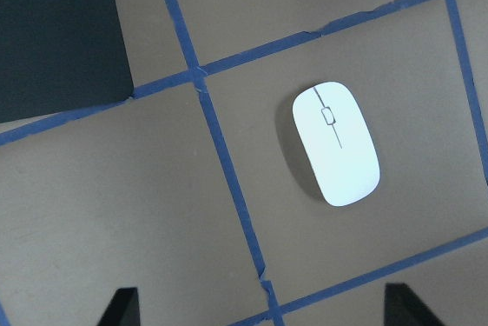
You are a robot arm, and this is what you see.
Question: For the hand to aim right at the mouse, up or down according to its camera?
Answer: Up.

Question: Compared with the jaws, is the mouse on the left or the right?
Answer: Right.

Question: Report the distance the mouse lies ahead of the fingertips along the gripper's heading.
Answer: Roughly 0.193 m.

